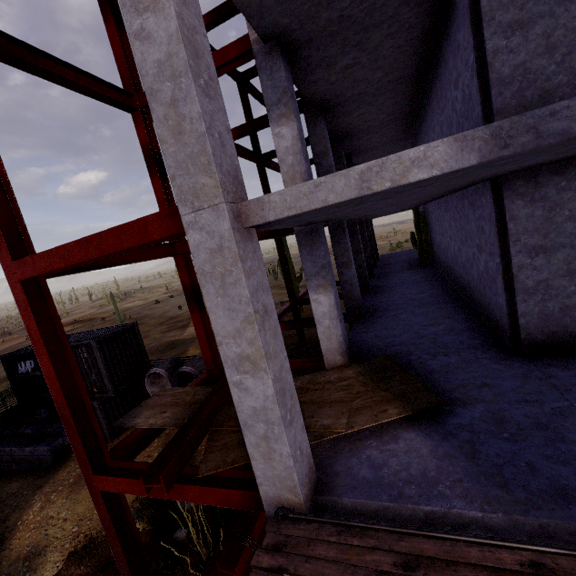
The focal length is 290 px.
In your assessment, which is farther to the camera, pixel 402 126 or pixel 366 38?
pixel 402 126

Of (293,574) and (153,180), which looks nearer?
(293,574)

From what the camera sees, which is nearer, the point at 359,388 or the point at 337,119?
the point at 359,388

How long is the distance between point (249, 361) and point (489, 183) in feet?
19.6

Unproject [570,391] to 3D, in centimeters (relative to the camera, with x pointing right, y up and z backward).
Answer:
(464, -170, -479)

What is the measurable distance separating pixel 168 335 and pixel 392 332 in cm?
4220

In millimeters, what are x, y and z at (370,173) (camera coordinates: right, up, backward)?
(815, 1128, -2875)

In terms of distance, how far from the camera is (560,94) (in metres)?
5.10

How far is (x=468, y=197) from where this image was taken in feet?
25.0

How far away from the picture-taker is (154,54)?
9.90 ft

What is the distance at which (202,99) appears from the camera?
3057mm

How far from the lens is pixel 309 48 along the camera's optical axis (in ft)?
22.5

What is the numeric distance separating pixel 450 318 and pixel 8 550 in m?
15.3

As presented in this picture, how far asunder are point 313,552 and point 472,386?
4.15 metres

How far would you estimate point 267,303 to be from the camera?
3.69 meters

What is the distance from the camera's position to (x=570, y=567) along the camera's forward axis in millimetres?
2441

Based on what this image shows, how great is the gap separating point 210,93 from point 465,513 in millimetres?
5576

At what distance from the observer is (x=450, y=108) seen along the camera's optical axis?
7.83m

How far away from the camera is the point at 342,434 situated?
505cm

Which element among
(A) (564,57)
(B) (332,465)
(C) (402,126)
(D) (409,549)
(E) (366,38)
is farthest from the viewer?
(C) (402,126)

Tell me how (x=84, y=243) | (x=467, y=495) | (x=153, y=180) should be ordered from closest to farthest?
(x=467, y=495), (x=84, y=243), (x=153, y=180)

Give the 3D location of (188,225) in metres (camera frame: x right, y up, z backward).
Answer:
(-1.14, 0.72, -3.34)

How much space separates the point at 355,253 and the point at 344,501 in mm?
11916
